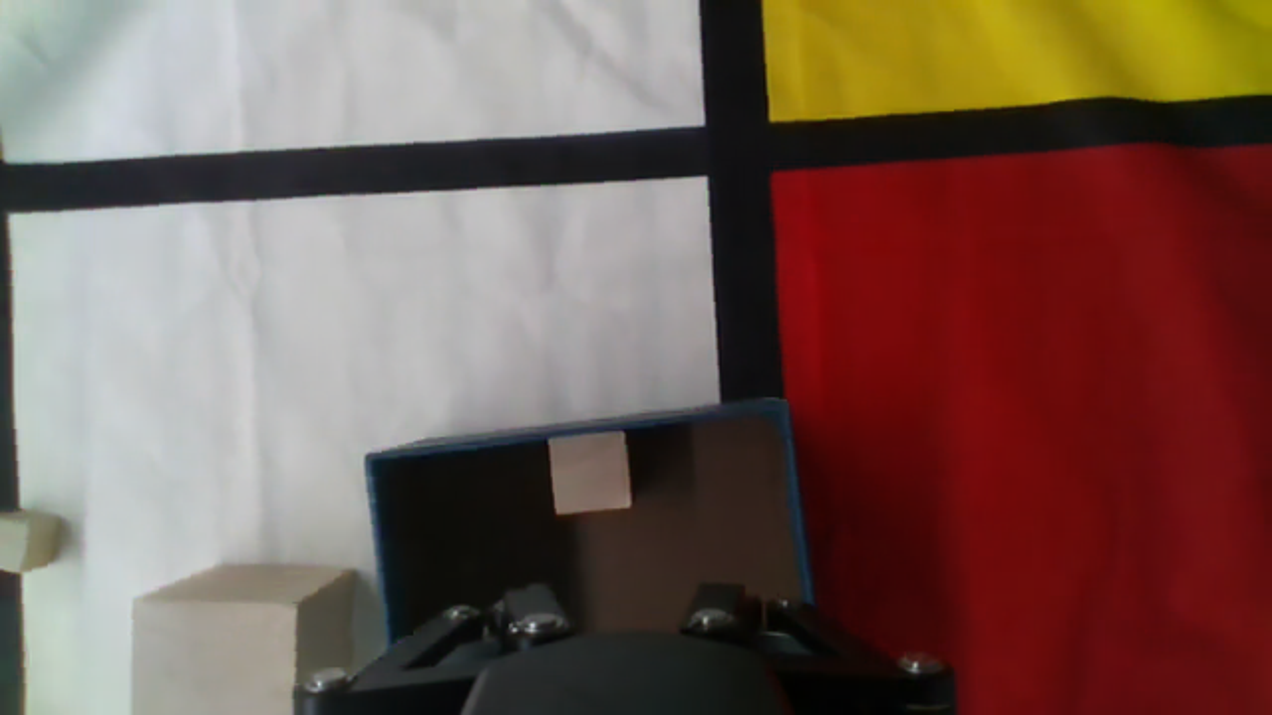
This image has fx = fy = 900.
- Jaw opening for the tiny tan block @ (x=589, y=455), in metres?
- 0.03 m
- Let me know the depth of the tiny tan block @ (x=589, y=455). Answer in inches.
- 14 in
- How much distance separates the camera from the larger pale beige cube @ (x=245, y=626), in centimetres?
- 32 cm
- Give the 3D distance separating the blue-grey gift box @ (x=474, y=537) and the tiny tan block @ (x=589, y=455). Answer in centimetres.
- 7 cm
